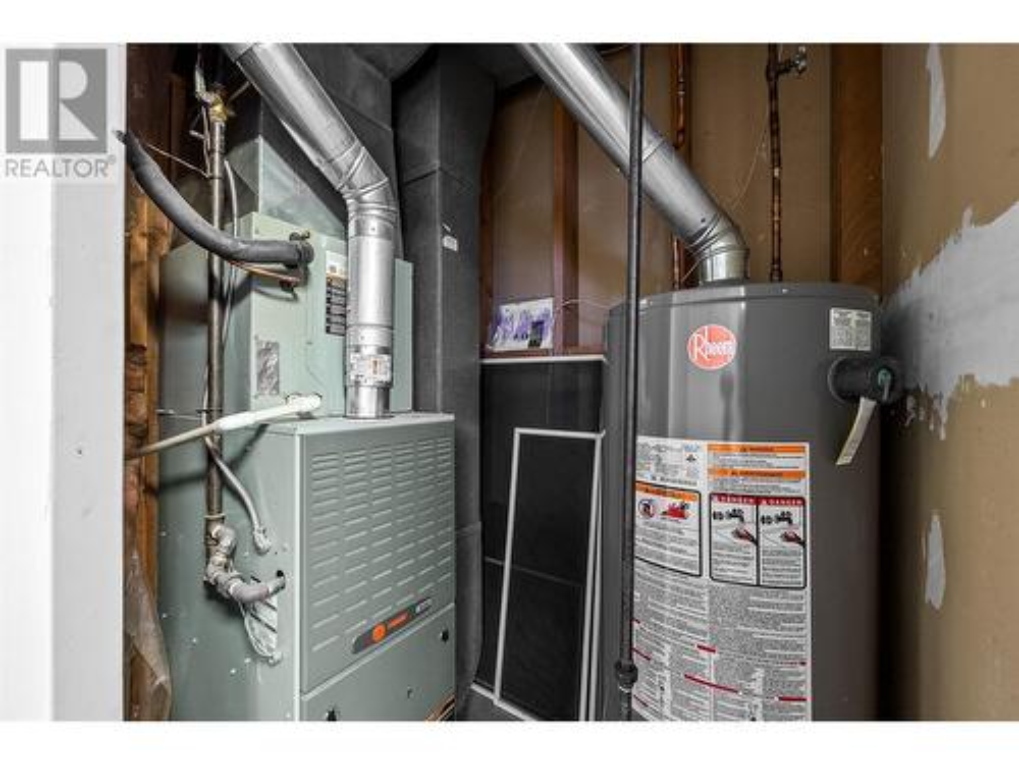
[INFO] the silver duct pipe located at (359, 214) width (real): 10.3 centimetres
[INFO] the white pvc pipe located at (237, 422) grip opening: 2.8 centimetres
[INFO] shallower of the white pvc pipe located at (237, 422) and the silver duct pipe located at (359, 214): The white pvc pipe
